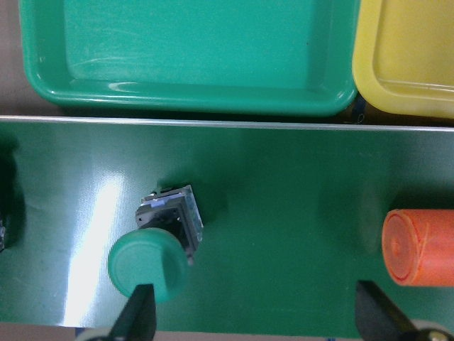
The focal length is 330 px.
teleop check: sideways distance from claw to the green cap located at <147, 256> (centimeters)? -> left by 4.9
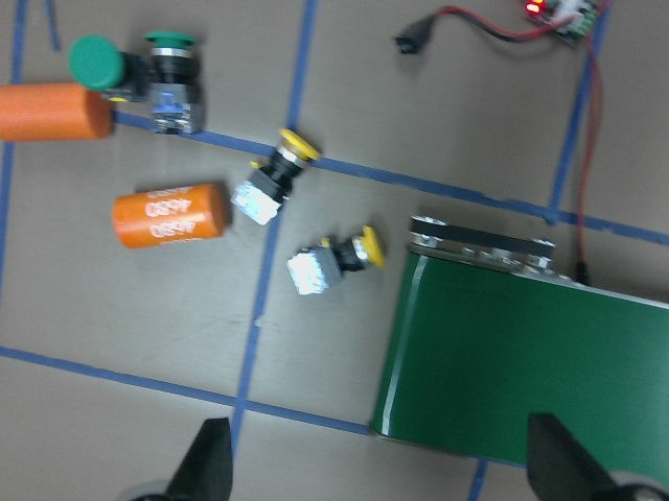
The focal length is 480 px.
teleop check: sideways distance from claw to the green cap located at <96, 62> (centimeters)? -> left by 18.5
